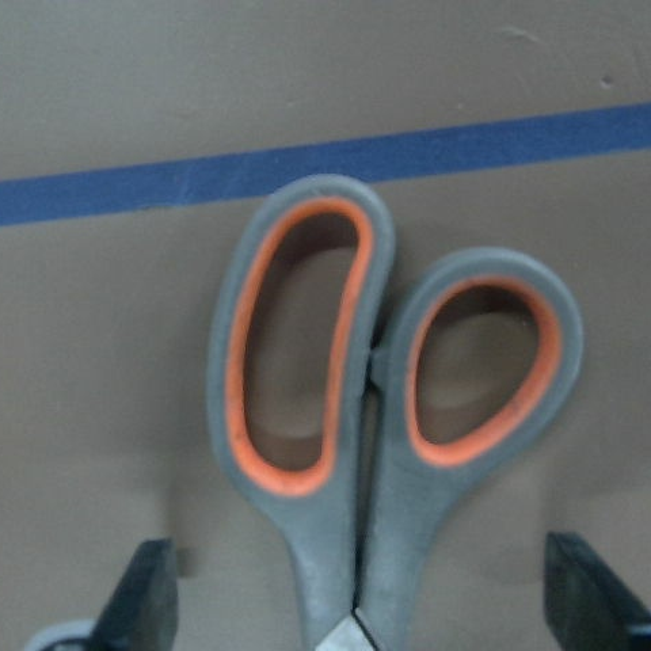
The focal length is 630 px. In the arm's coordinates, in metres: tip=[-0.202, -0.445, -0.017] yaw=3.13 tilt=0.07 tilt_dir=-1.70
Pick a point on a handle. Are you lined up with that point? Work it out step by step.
Handle: pixel (308, 502)
Going straight down, the gripper lands at: (356, 554)
Error right in the image ~ -0.011 m
Error up in the image ~ 0.021 m
Image right, in the arm's axes = (cos(yaw), sin(yaw)) = (cos(3.13), sin(3.13)) = (-1.000, 0.012)
Image up, in the arm's axes = (-sin(yaw), cos(yaw)) = (-0.012, -1.000)
Move = error right * image right + error up * image up = -0.011 * (-1.000, 0.012) + 0.021 * (-0.012, -1.000) = (0.011, -0.021) m
Target = tip + move = (-0.202, -0.445) + (0.011, -0.021) = (-0.191, -0.466) m
Distance to move = sqrt(0.011**2 + (-0.021)**2) = 0.024 m
Lined up (within 0.02 m)? 0.024 >= 0.02, so no
